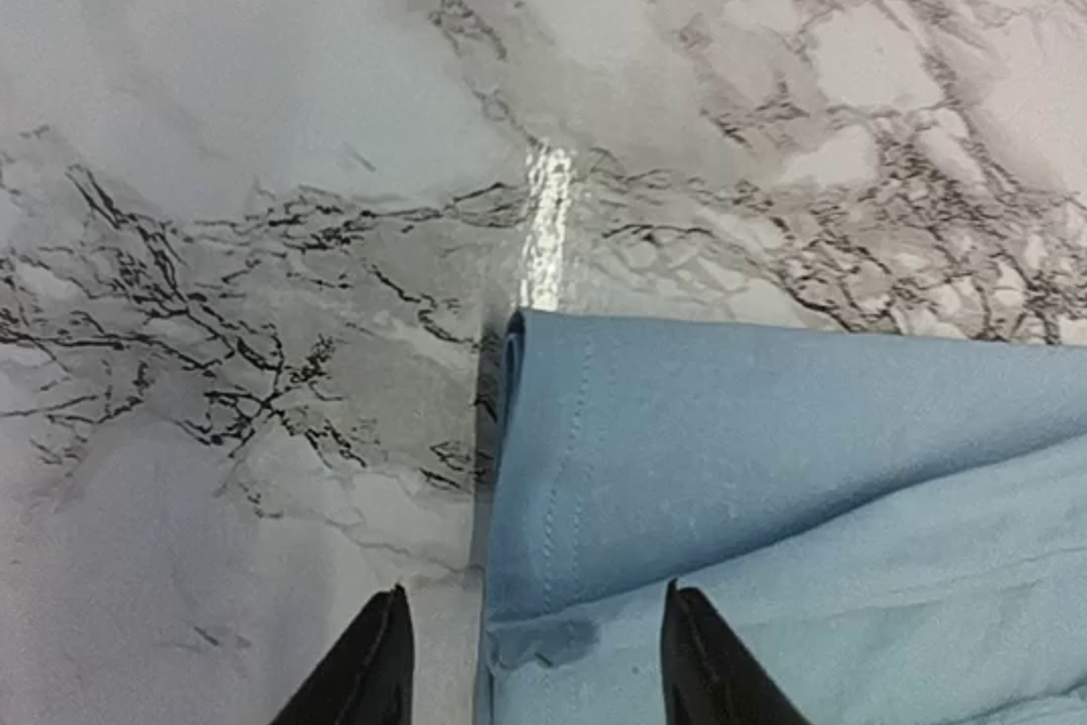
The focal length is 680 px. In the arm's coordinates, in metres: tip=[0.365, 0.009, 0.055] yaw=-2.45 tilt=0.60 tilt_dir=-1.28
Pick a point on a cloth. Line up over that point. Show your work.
Cloth: at (920, 523)
Where the gripper would land: (473, 528)
Error right in the picture ~ 0.137 m
Error up in the picture ~ -0.018 m
Picture right, in the arm's axes = (cos(yaw), sin(yaw)) = (cos(-2.45), sin(-2.45)) = (-0.770, -0.638)
Picture up, in the arm's axes = (-sin(yaw), cos(yaw)) = (0.638, -0.770)
Move = error right * picture right + error up * picture up = 0.137 * (-0.770, -0.638) + (-0.018) * (0.638, -0.770) = (-0.117, -0.074) m
New position = tip + move = (0.365, 0.009) + (-0.117, -0.074) = (0.248, -0.065) m
Length of the move = sqrt((-0.117)**2 + (-0.074)**2) = 0.138 m
Already lined up (within 0.02 m)? 0.138 >= 0.02, so no
